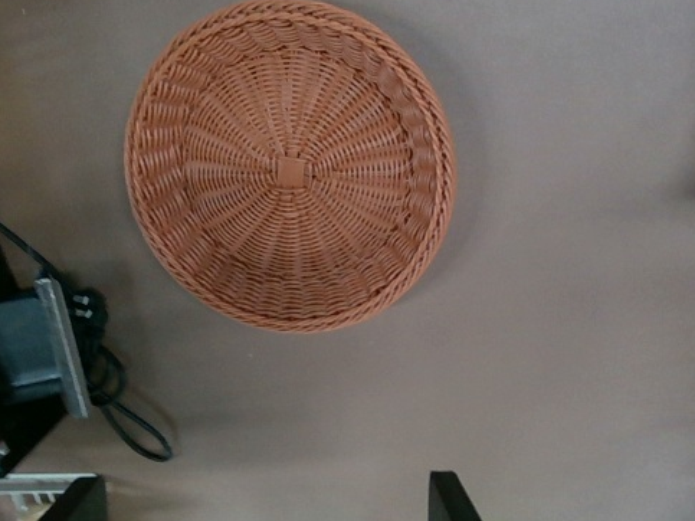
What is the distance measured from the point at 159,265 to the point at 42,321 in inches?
4.88

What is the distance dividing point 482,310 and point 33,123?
487 millimetres

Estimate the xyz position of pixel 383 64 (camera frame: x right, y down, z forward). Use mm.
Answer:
(29, -160, 455)

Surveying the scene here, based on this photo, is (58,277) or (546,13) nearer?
(546,13)

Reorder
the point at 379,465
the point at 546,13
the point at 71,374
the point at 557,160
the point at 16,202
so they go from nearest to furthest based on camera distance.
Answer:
the point at 546,13
the point at 557,160
the point at 71,374
the point at 16,202
the point at 379,465

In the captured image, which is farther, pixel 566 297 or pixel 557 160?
pixel 566 297

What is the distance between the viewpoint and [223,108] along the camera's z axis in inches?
20.01

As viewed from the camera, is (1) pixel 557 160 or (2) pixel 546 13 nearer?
(2) pixel 546 13

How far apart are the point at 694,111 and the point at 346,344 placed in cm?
39.3

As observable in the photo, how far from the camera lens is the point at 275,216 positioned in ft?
1.773

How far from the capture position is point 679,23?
465mm

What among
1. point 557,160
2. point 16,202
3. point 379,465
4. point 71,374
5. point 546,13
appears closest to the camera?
point 546,13

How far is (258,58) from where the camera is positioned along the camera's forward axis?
0.493 metres

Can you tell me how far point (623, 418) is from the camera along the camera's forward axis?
596mm

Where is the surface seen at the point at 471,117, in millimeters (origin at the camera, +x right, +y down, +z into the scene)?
(112, -130, 507)

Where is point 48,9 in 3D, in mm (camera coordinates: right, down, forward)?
(-276, -232, 513)

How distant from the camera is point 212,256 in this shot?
55.1 centimetres

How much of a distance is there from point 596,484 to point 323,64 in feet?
1.775

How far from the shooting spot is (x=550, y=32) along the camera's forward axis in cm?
47.7

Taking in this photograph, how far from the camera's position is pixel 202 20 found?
1.460ft

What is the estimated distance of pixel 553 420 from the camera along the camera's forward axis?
23.86 inches

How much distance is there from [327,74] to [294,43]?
1.48 inches

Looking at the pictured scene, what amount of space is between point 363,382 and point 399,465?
0.118 meters
